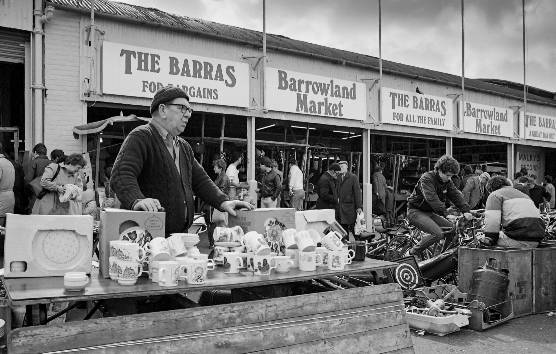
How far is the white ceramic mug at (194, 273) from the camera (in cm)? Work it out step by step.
Opposite edges: (178, 271), (206, 271)
Physical size ≈ 13.3 cm
Apparent size = 206 - 178 = 28 px
Focal length ≈ 450 px
Distance from the camera = focal length * physical size / apparent size = 450 * 13.3 / 28 = 213.8 cm
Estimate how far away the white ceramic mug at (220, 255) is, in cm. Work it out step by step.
Opposite edges: (221, 246), (221, 263)
Physical size ≈ 10.0 cm
Apparent size = 263 - 246 = 17 px
Distance from the camera = focal length * physical size / apparent size = 450 * 10.0 / 17 = 264.7 cm
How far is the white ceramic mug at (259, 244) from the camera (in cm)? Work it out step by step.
Opposite edges: (253, 234), (265, 255)
Physical size ≈ 12.8 cm
Apparent size = sqrt((265 - 253)^2 + (255 - 234)^2) = 24 px
Distance from the camera = focal length * physical size / apparent size = 450 * 12.8 / 24 = 240.0 cm
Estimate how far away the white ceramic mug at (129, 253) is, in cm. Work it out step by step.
Opposite edges: (117, 252), (145, 252)
Physical size ≈ 12.9 cm
Apparent size = 145 - 117 = 28 px
Distance from the camera = focal length * physical size / apparent size = 450 * 12.9 / 28 = 207.3 cm
